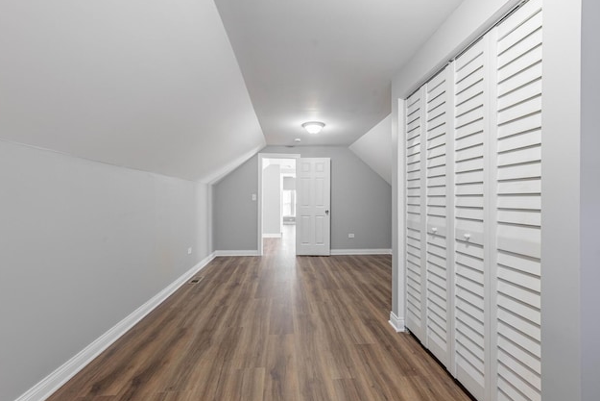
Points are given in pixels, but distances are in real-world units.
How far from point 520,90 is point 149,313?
11.0 feet

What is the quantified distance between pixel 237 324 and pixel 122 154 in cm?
172

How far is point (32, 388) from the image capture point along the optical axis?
156 centimetres

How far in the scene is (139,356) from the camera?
6.92ft

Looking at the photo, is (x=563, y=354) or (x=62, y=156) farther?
(x=62, y=156)

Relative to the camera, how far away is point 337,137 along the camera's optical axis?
17.6 ft

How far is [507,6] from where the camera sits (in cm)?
137

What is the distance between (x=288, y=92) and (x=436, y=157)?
176 centimetres

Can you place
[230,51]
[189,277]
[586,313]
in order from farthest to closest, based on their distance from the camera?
[189,277] > [230,51] > [586,313]

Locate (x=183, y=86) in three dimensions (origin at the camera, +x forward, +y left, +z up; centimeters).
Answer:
(210, 82, 81)

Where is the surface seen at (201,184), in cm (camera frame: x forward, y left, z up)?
(492, 164, 27)

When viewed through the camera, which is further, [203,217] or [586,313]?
[203,217]

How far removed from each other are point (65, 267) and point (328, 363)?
1.79 m

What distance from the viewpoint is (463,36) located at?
66.8 inches

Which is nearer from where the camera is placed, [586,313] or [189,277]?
[586,313]

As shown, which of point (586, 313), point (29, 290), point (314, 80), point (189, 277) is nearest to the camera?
point (586, 313)

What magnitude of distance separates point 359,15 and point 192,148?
217 centimetres

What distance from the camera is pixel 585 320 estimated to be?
1030 millimetres

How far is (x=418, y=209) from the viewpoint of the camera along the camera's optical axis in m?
2.35

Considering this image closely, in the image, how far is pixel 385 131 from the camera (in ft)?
14.7

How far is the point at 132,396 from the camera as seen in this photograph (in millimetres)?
1683

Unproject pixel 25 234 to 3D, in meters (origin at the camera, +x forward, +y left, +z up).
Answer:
(1.53, 1.42, -0.17)

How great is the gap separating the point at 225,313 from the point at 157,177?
5.25 feet
